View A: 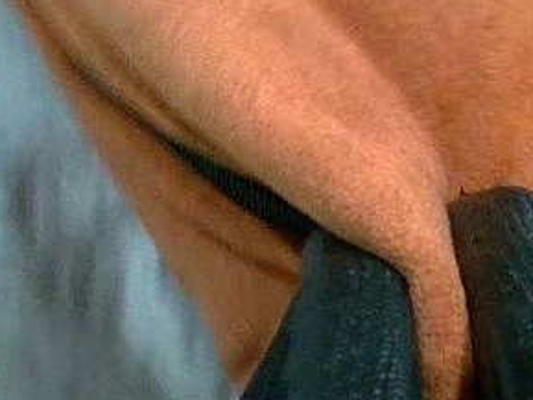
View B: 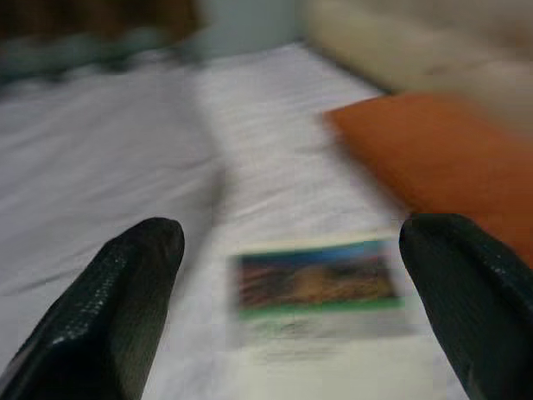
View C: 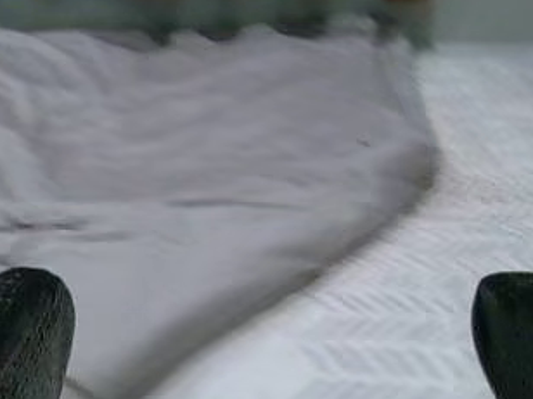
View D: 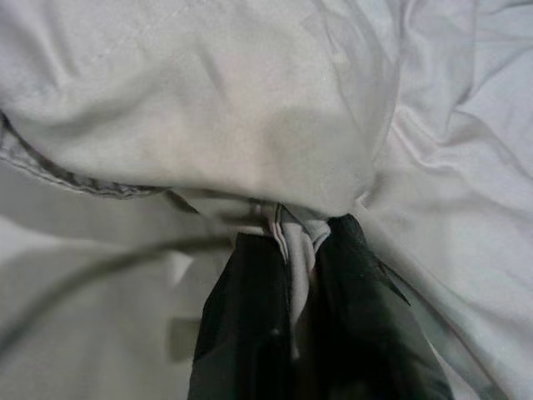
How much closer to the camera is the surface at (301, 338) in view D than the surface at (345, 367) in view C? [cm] 45.8 centimeters.
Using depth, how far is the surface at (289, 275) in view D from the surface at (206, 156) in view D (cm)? 3.0 centimeters.
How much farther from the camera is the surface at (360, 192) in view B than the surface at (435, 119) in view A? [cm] 43.2 centimeters.
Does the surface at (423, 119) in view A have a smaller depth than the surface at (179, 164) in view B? Yep.
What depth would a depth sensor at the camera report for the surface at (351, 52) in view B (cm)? 84.9 centimeters.
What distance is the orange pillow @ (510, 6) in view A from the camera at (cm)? 10.0 centimeters.
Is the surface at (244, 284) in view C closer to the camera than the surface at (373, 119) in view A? Nope.
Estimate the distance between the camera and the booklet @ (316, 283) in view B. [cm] 40.6 centimeters.
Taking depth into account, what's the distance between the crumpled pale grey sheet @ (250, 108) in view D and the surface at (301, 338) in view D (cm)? 4.7 centimeters.
